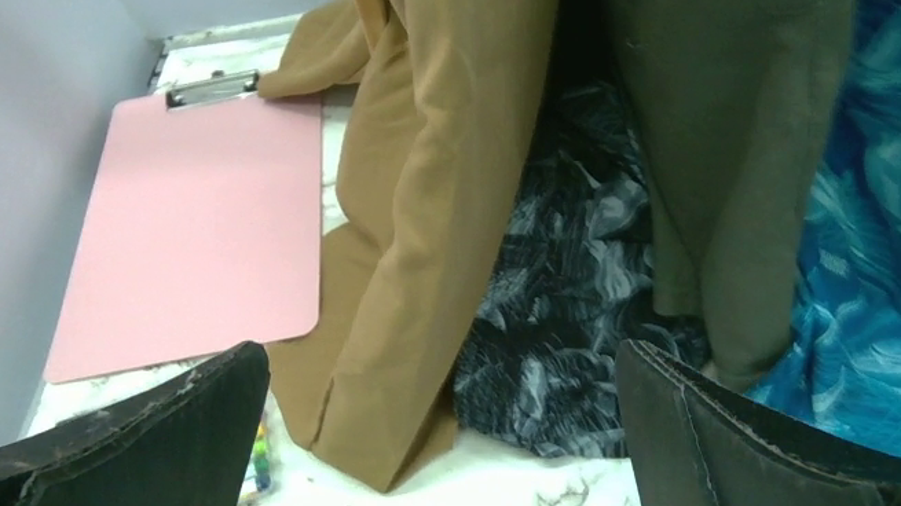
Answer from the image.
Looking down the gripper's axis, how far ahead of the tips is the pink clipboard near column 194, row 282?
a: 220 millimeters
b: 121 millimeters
a
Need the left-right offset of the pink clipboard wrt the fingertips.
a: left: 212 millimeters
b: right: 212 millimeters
a
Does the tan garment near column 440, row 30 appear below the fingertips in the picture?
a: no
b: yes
a
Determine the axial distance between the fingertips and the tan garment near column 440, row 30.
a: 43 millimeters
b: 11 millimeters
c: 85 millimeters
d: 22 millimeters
c
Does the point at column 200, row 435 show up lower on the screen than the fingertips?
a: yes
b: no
a
